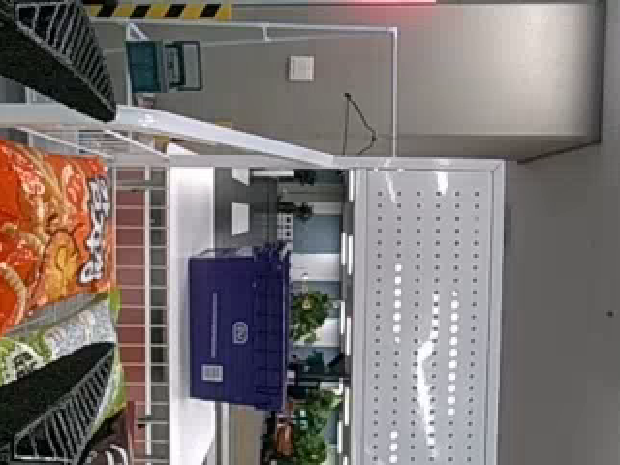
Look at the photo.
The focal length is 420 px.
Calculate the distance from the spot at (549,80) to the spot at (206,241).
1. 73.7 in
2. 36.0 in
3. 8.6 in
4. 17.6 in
1.
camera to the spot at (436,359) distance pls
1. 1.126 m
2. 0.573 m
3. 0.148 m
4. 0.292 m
2.
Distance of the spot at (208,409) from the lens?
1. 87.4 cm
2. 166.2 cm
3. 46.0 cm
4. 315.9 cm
2.
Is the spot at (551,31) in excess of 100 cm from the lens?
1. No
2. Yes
2.
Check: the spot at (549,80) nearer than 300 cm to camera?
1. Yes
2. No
1.
